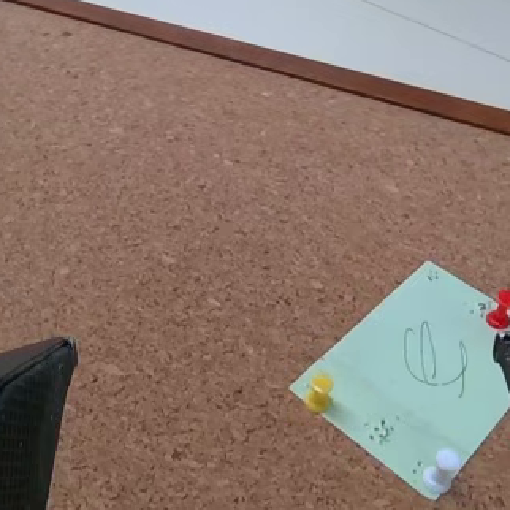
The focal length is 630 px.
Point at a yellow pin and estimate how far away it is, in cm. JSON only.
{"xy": [317, 390], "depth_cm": 17.5}
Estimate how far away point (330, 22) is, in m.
0.375
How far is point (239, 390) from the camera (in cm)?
18.4
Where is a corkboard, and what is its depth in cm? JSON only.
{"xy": [171, 238], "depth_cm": 22.6}
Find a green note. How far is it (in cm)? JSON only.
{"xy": [425, 377], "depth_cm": 18.8}
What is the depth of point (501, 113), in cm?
28.4
